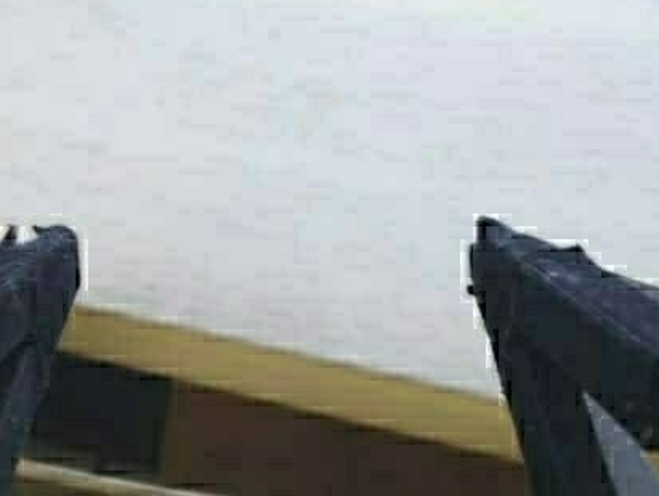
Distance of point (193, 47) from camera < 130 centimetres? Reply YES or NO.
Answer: YES.
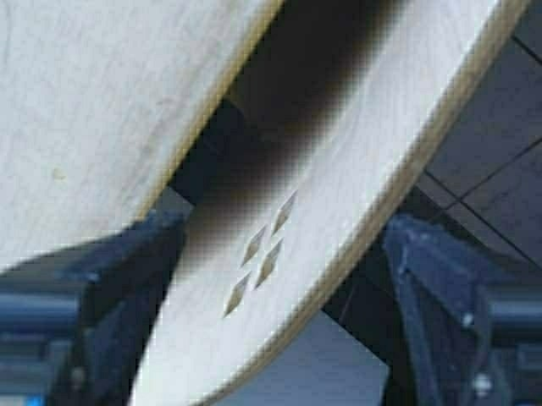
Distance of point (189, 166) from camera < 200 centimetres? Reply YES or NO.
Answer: YES.
